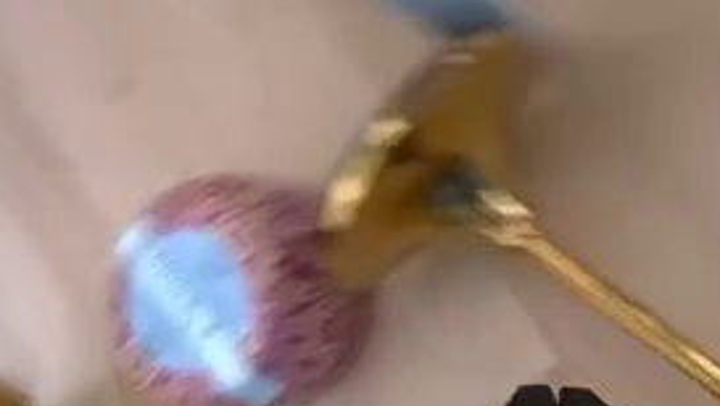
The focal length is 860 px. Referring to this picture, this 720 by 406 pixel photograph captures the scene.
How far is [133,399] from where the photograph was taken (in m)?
0.254

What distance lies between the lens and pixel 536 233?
0.199 meters

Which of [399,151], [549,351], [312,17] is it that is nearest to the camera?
[399,151]

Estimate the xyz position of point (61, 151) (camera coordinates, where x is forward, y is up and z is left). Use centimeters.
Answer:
(27.4, 1.5, 8.8)

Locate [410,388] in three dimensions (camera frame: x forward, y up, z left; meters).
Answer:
(0.216, -0.048, -0.013)

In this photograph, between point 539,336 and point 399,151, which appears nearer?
point 399,151

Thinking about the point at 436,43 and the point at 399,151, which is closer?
the point at 399,151

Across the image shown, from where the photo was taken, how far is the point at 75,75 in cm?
27.5

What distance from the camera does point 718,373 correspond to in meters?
0.180

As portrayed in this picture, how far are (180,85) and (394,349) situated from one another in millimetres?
100

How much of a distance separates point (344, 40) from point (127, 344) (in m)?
0.095

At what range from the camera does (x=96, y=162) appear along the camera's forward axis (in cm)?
26.8

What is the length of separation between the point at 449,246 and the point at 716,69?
0.250 ft

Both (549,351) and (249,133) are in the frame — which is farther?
(249,133)

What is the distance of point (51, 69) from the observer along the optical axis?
280 millimetres

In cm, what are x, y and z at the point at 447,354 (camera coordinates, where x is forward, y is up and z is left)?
(21.2, -3.8, -2.2)

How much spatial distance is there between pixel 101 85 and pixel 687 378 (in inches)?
7.38

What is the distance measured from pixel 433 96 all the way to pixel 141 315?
0.085 metres

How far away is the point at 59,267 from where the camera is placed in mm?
271

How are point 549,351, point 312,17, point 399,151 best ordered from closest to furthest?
point 399,151 < point 549,351 < point 312,17

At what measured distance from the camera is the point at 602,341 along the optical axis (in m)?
0.195

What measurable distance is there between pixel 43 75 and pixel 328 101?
9.9cm

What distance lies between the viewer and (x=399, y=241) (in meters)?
0.191
